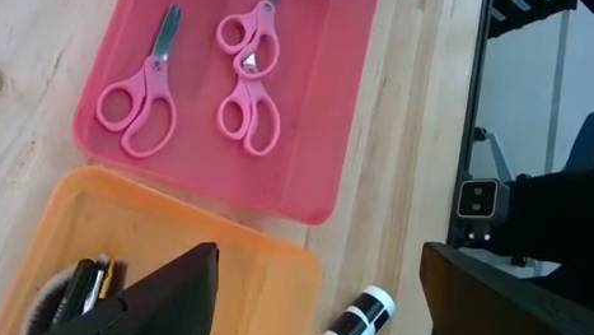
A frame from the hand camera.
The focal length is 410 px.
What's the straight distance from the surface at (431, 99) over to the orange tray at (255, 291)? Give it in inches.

11.8 in

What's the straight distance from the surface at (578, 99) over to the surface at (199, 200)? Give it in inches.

108.4 in

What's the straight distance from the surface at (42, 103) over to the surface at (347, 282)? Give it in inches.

11.6 in

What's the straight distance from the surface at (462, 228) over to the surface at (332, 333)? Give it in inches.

8.2 in

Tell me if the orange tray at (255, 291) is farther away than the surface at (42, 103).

Yes

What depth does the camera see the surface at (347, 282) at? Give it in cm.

39.4 cm

